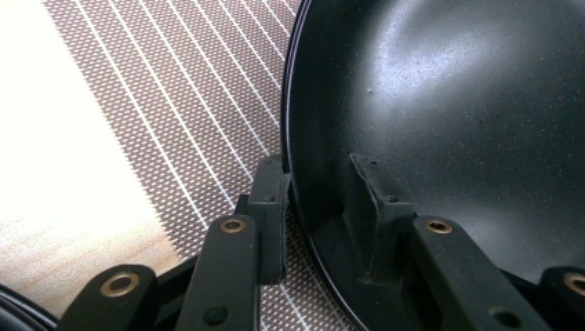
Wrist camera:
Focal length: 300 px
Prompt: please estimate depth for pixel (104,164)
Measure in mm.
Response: I'd say 110 millimeters.

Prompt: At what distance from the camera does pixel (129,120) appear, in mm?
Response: The depth is 119 millimeters.

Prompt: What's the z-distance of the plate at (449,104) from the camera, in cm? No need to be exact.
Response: That's 13 centimeters.

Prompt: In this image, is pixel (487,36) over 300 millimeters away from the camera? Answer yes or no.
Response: No.

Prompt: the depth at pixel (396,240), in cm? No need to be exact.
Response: Around 7 centimeters.

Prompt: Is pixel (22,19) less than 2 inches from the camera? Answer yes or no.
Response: No.

